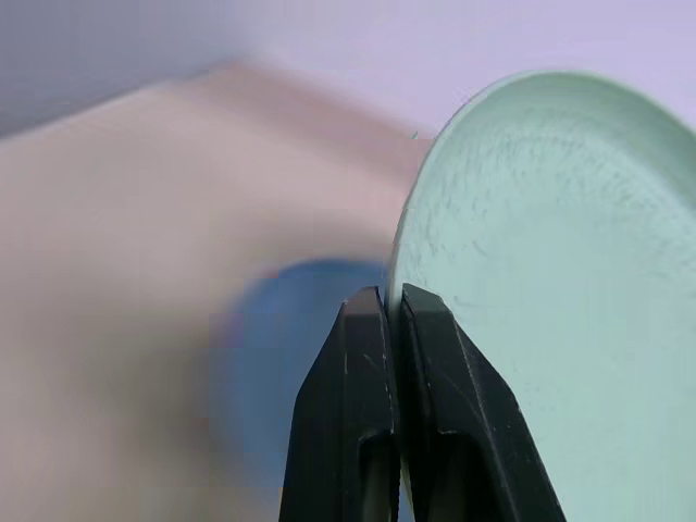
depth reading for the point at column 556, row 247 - 15cm
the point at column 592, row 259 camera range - 16cm
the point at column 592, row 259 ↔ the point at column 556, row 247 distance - 2cm
